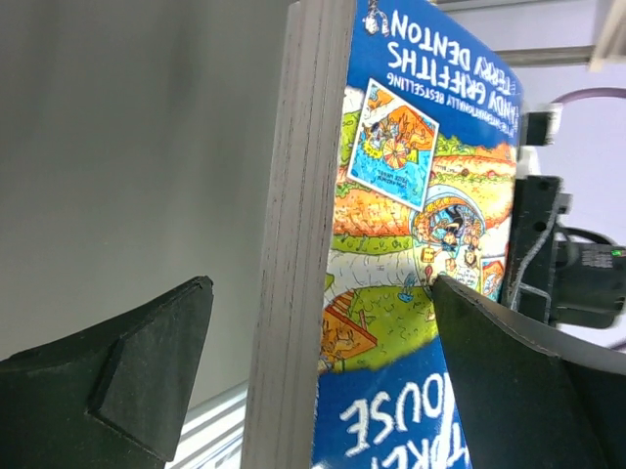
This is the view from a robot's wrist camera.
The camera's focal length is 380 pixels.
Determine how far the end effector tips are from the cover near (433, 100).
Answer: Roughly 8.4 cm
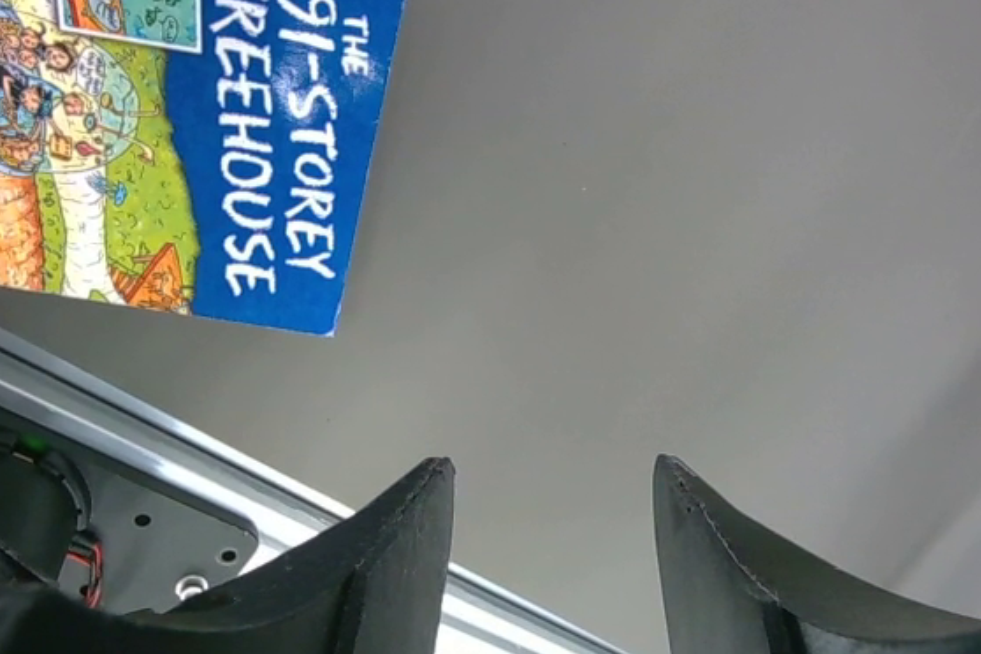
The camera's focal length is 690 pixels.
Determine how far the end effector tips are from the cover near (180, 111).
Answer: Roughly 17.9 cm
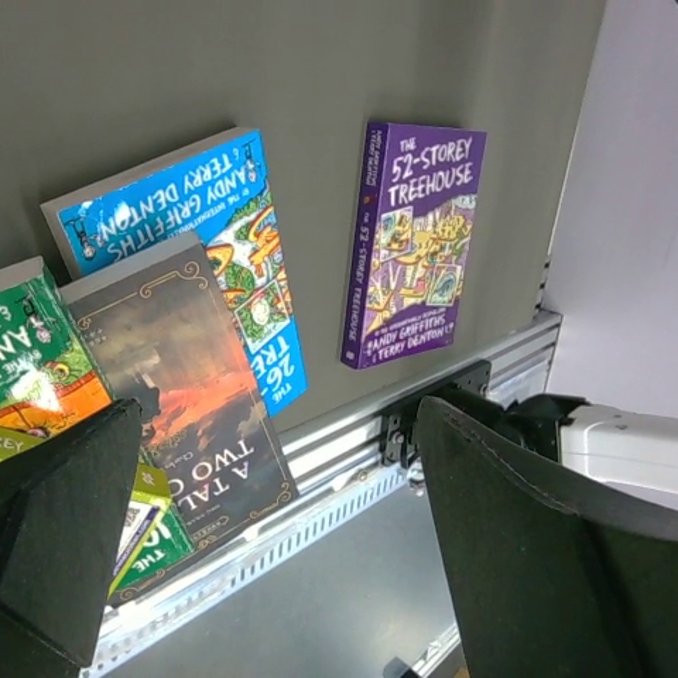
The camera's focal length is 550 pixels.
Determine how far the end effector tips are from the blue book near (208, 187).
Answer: Roughly 19.2 cm
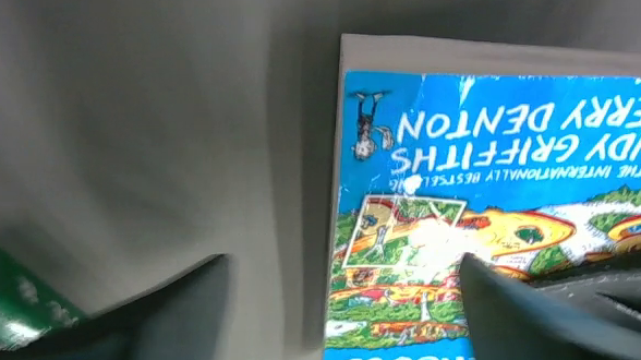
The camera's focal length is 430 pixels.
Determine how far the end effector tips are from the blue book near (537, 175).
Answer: Roughly 7.3 cm
